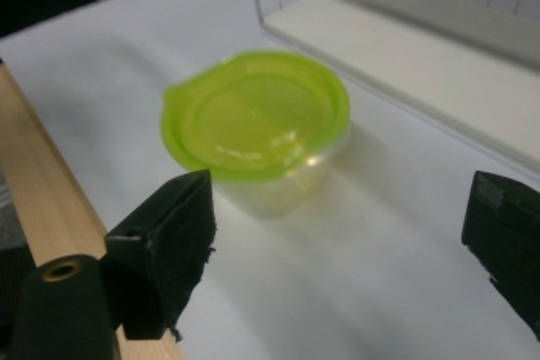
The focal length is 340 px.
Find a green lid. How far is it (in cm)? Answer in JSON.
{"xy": [254, 117], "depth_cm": 19.7}
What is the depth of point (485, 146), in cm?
23.0
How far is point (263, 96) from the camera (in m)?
0.207
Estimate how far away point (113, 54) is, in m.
0.357
